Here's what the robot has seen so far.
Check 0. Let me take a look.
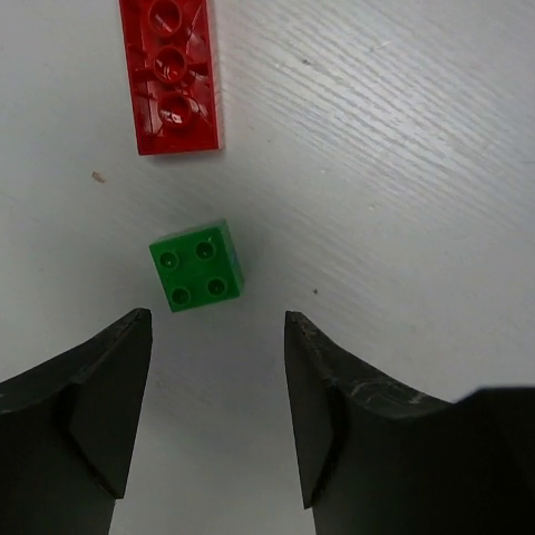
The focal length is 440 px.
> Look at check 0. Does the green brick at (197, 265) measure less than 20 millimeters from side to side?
No
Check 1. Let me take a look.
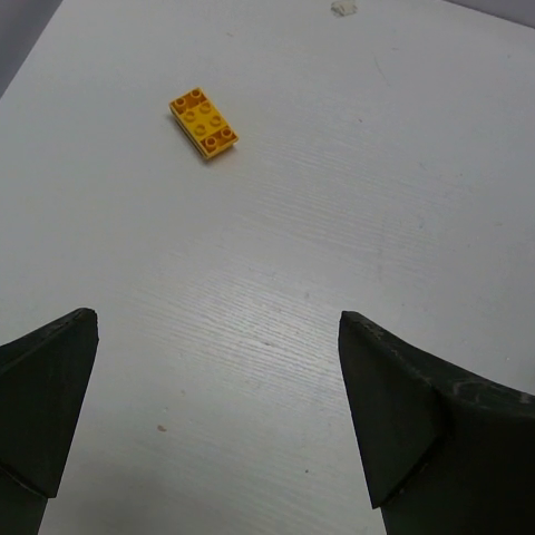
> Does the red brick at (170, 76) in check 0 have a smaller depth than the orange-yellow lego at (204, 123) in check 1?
Yes
